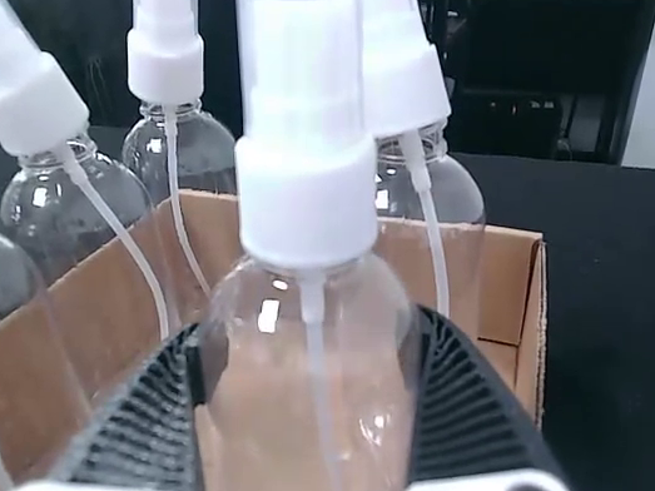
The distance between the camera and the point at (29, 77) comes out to 13 cm.
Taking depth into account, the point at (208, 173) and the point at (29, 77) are 7 cm apart.
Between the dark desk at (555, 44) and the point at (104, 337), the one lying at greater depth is the dark desk at (555, 44).
